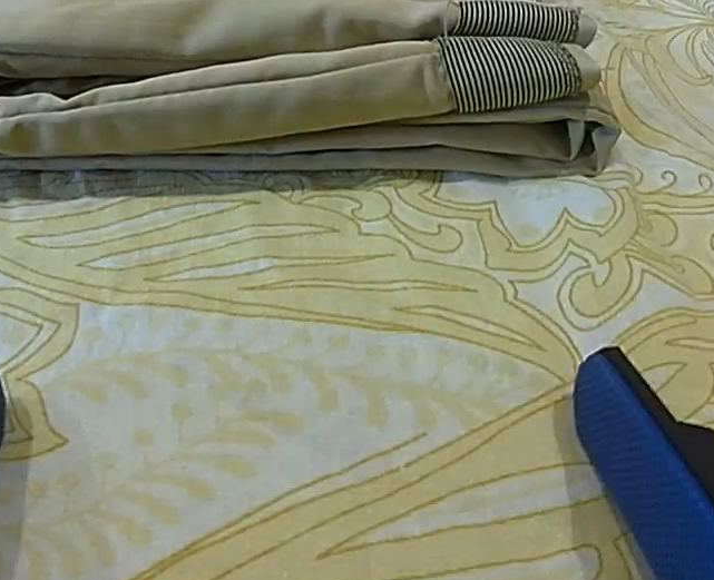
<question>Need depth of the spot at pixel x=57, y=159 from the camera.</question>
<answer>5.8 in.</answer>
<question>Need depth of the spot at pixel x=40, y=234 from the camera.</question>
<answer>5.5 in.</answer>
<question>Need depth of the spot at pixel x=146, y=131 from the camera.</question>
<answer>5.6 in.</answer>
<question>Need depth of the spot at pixel x=486, y=175 from the camera.</question>
<answer>6.2 in.</answer>
<question>Need depth of the spot at pixel x=409, y=421 from the camera.</question>
<answer>4.4 in.</answer>
<question>Need depth of the spot at pixel x=57, y=232 from the camera.</question>
<answer>5.5 in.</answer>
<question>Tell me the distance between the camera and the spot at pixel x=272, y=420.</question>
<answer>4.4 in.</answer>
<question>what's the real distance the spot at pixel x=146, y=131 to the spot at pixel x=272, y=420</question>
<answer>2.8 in.</answer>
